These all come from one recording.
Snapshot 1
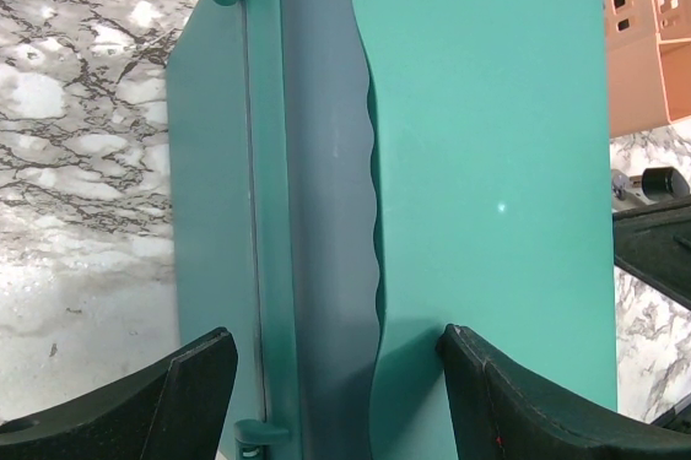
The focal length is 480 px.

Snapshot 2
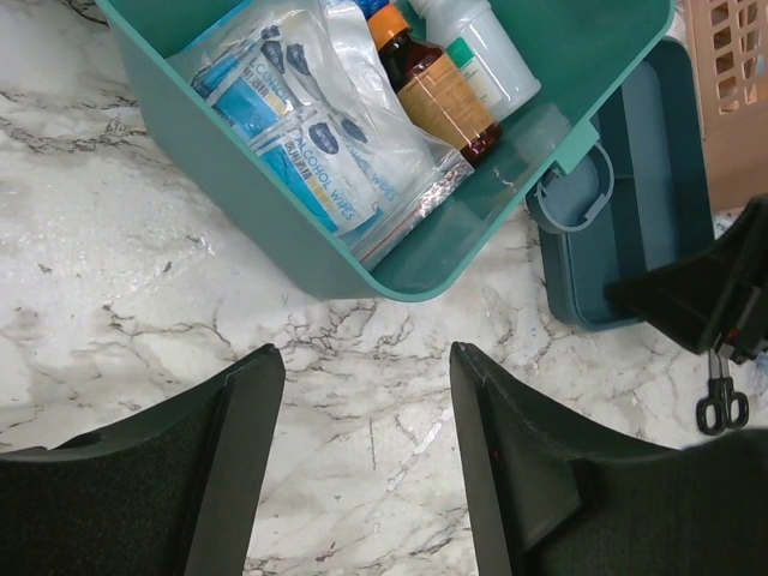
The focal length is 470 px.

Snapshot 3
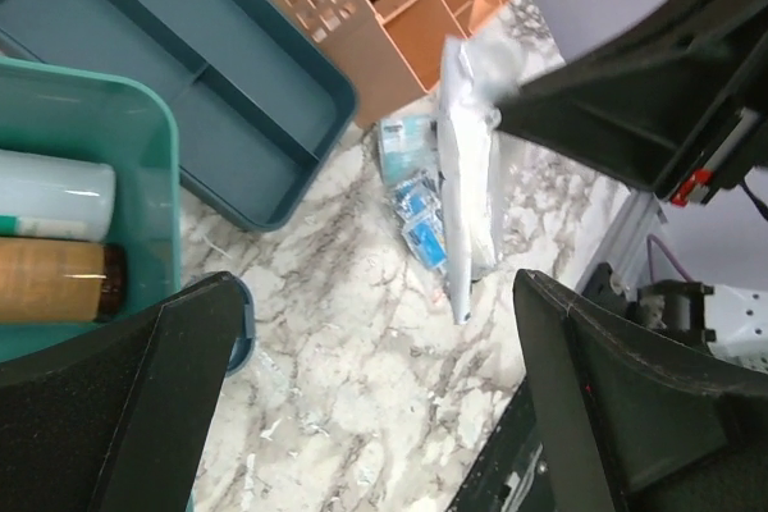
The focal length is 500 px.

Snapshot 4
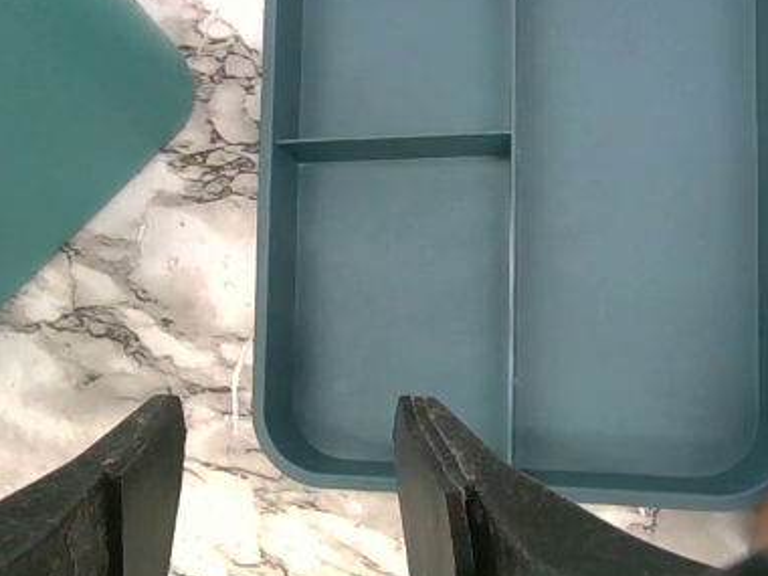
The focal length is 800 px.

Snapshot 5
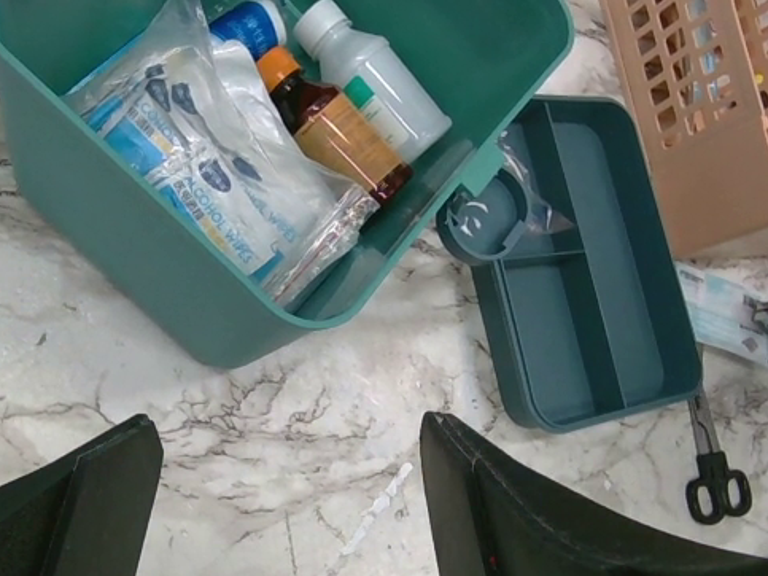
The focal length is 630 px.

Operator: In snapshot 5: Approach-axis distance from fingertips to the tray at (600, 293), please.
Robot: 8.8 in
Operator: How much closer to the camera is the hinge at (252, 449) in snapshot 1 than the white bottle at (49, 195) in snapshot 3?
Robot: 4.4 in
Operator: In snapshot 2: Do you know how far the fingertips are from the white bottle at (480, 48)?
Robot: 8.6 in
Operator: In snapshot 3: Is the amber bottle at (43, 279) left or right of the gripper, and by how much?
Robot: 6.6 in left
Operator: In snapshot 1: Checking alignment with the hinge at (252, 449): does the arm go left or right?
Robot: Left
